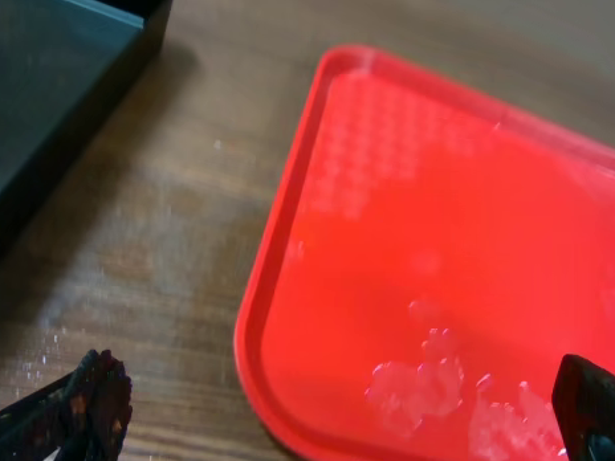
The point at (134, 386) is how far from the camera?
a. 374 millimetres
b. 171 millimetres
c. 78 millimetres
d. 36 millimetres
b.

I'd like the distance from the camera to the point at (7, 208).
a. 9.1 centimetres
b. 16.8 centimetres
b.

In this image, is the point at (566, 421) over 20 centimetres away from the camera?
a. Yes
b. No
b.

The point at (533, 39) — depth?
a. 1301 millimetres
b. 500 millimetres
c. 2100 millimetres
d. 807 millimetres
b.

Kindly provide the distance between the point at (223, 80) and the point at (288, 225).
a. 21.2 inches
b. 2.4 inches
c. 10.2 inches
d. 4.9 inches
d.

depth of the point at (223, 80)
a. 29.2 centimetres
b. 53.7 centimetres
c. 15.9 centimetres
a.

